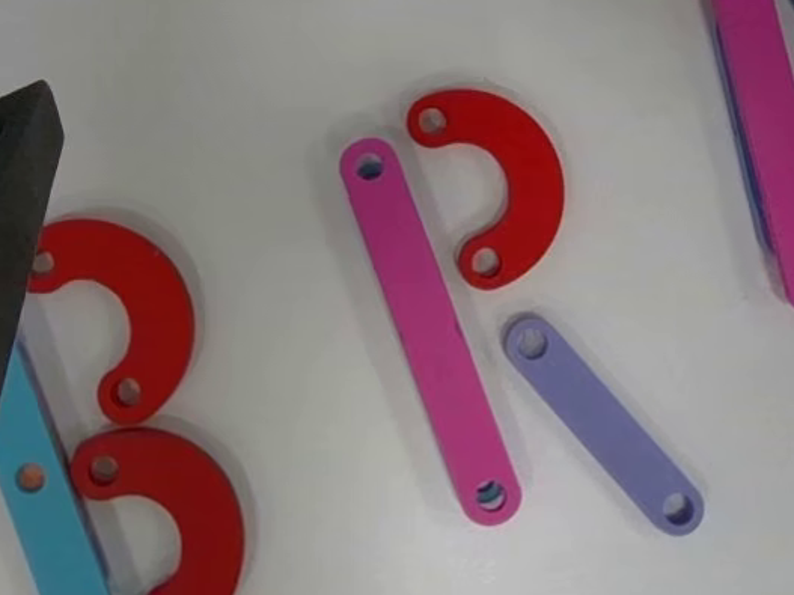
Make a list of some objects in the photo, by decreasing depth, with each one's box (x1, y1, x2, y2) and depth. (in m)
1. red curved piece: [407, 89, 563, 291]; 0.326 m
2. purple flat bar: [503, 313, 705, 535]; 0.318 m
3. red curved piece: [27, 218, 194, 425]; 0.316 m
4. purple flat bar: [339, 137, 521, 526]; 0.310 m

